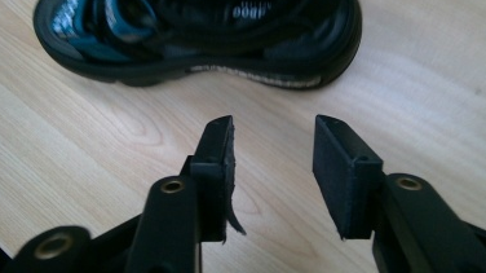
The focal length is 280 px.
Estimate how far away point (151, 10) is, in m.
0.11
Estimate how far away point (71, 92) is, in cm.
19.7
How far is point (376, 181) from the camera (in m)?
0.07
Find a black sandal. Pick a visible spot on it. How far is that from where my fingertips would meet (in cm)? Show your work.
Where the fingertips would meet: at (273, 134), depth ≈ 11.2 cm
Black sandal: at (140, 23), depth ≈ 10.8 cm
Forward = object depth - fingertip depth = 10.8 - 11.2 = -0.4 cm
Right of the fingertips ≈ -5.2 cm
Down from the fingertips ≈ -4.3 cm
Total distance = sqrt(forward^2 + right^2 + down^2) = sqrt((-0.4)^2 + (-5.2)^2 + (-4.3)^2) = 6.8 cm
